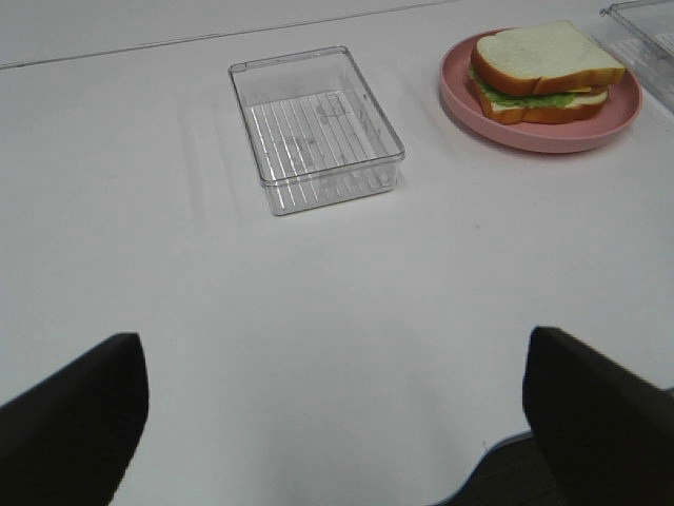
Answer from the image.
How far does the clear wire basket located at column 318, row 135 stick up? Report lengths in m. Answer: I'd say 0.045 m.
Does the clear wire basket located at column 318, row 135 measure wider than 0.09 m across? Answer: Yes.
